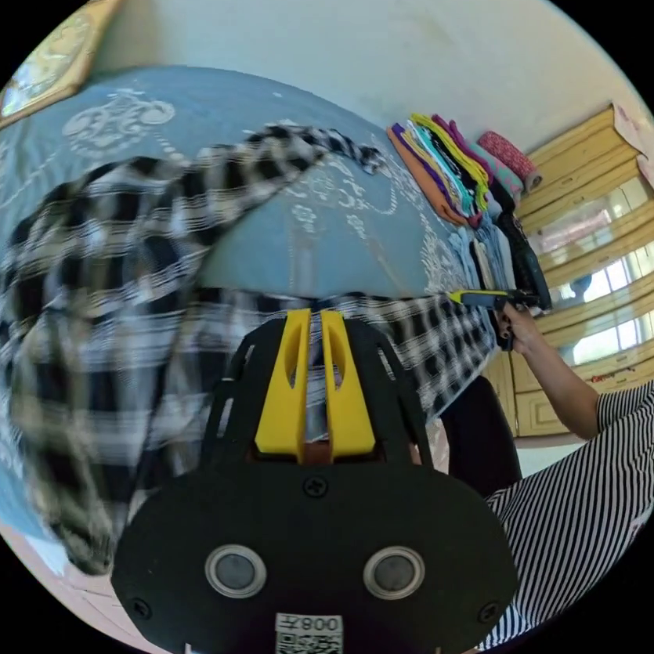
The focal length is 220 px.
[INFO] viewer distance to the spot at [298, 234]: 12 in
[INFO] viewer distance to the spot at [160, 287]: 7 in
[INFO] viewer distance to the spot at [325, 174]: 15 in
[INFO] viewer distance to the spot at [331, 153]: 16 in
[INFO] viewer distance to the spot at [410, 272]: 17 in
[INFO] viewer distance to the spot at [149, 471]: 5 in
